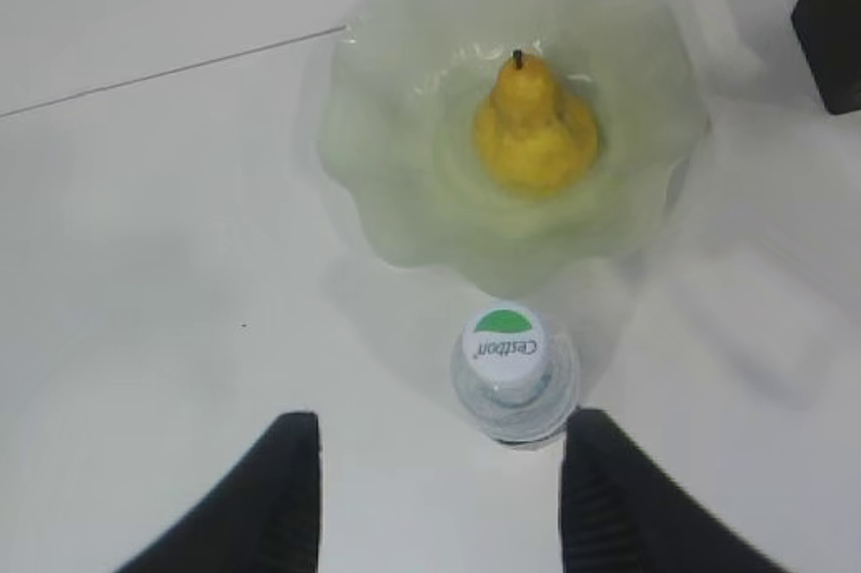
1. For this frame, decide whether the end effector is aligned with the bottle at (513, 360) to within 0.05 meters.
no
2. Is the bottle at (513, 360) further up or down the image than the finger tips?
up
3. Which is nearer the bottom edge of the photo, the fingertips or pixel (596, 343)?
the fingertips
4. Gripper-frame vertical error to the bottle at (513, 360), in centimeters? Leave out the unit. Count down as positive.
7.3
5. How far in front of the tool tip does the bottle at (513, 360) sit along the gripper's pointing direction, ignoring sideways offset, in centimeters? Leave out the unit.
16.8
